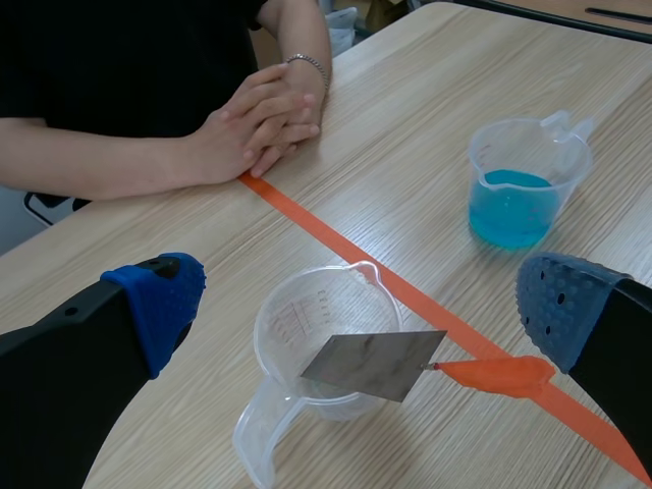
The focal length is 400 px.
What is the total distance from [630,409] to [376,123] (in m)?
0.483

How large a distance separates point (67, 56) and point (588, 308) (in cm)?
54.1

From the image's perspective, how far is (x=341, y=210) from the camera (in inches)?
17.00

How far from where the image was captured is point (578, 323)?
3.45 inches

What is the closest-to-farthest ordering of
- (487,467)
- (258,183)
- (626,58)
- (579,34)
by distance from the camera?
(487,467) < (258,183) < (626,58) < (579,34)

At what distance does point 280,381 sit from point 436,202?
0.862 ft

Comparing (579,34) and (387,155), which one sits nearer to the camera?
(387,155)

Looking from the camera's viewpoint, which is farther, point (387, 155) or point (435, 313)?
point (387, 155)

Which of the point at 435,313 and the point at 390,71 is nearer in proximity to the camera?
the point at 435,313

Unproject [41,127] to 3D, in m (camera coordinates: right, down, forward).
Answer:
(-0.330, -0.144, 0.456)

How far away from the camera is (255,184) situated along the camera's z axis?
0.478 m

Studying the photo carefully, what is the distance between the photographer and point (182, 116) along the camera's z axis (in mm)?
559

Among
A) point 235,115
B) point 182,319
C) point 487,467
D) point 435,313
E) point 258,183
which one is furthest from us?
point 258,183

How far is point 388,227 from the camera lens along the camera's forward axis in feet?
1.339

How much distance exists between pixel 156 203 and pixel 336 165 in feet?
0.722

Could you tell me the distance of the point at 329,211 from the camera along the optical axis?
1.421ft

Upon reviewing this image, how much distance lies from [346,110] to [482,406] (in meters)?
0.409

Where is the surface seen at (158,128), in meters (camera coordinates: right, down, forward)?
(-0.232, -0.169, 0.544)

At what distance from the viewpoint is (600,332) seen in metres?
0.082

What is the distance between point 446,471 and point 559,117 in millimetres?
302

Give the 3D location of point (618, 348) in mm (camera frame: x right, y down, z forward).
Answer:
(58, 19, 79)

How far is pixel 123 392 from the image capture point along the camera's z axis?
0.085m

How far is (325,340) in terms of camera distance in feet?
1.049
